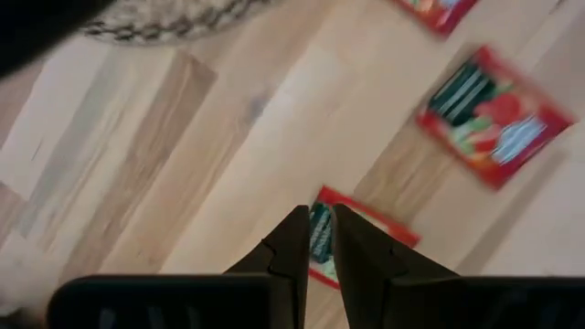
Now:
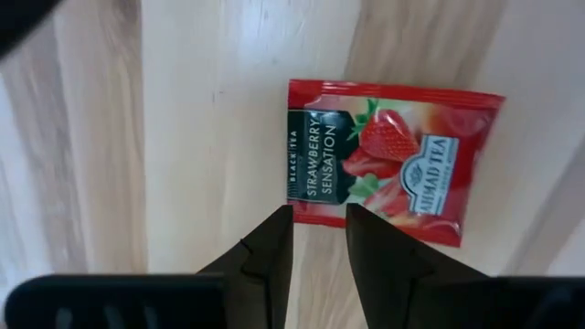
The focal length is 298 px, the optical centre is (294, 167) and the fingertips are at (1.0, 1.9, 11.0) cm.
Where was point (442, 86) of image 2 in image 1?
[398, 219]
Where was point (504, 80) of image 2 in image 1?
[424, 228]
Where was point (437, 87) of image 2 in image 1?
[395, 219]
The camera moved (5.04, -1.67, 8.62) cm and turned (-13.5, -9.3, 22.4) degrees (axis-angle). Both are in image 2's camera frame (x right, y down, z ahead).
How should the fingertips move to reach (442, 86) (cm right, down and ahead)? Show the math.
Same point in image 1: (398, 219)
Lens distortion: small, but the parallax is too slight for a reliable depth
Estimated depth ≈ 11.1 cm
Right of the camera = (x − centre x) × depth / focal length = (442 − 294) × 11.1 / 298 = 5.5 cm
Down from the camera = (y − centre y) × depth / focal length = (86 − 167) × 11.1 / 298 = -3.0 cm
From the fingertips = (right, down, depth) − fingertips = (5.5, -3.0, 11.1) − (1.0, 1.9, 11.0) = (4.5, -4.9, 0.1) cm
Between the fingers? no
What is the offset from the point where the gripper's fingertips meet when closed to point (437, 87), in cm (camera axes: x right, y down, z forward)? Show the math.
Same point in image 1: (395, 219)
Lens distortion: small, but the parallax is too slight for a reliable depth
Estimated depth ≈ 11.1 cm
Right of the camera = (x − centre x) × depth / focal length = (437 − 294) × 11.1 / 298 = 5.3 cm
Down from the camera = (y − centre y) × depth / focal length = (87 − 167) × 11.1 / 298 = -3.0 cm
From the fingertips = (right, down, depth) − fingertips = (5.3, -3.0, 11.1) − (1.0, 1.9, 11.0) = (4.3, -4.9, 0.1) cm
Between the fingers? no
